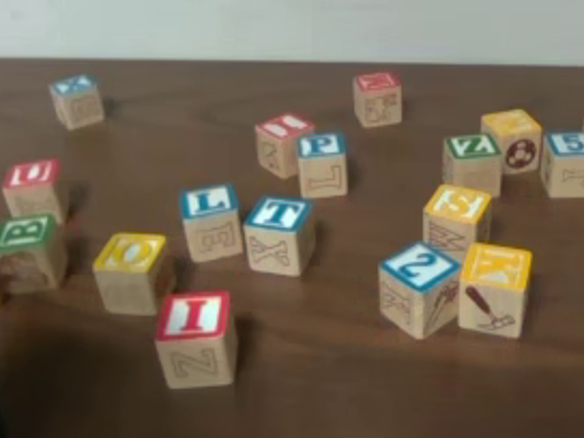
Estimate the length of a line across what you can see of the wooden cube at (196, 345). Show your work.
Real size ≈ 4.2 cm
Edge pixels: (196, 293), (196, 387)
Apparent size = 387 - 293 = 94 px
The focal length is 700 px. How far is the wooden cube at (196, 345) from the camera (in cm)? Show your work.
Distance from the camera = focal length * real size / apparent size = 700 * 4.2 / 94 = 31.3 cm
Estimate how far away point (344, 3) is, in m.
0.60
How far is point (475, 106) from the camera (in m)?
0.54
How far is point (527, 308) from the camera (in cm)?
34.8
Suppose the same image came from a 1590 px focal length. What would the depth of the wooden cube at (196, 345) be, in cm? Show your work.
Distance from the camera = focal length * real size / apparent size = 1590 * 4.2 / 94 = 71.0 cm
